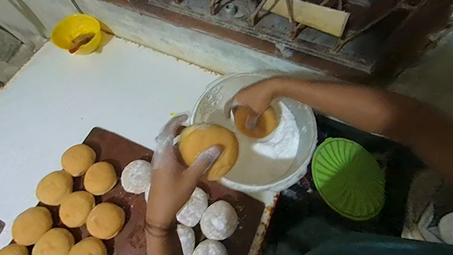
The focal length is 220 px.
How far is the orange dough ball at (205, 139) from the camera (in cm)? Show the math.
Endpoints: (178, 150), (238, 150)
True span ≈ 8.7 cm
Span in pixels = 238 − 178 = 60 px
Depth = focal length × true span / span in pixels = 220 × 8.7 / 60 = 31.9 cm
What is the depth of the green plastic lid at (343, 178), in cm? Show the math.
Endpoints: (348, 139), (348, 218)
True span ≈ 24.7 cm
Span in pixels = 218 − 139 = 79 px
Depth = focal length × true span / span in pixels = 220 × 24.7 / 79 = 68.8 cm
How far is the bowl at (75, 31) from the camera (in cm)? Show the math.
Endpoints: (50, 34), (101, 34)
True span ≈ 18.8 cm
Span in pixels = 101 − 50 = 51 px
Depth = focal length × true span / span in pixels = 220 × 18.8 / 51 = 81.1 cm
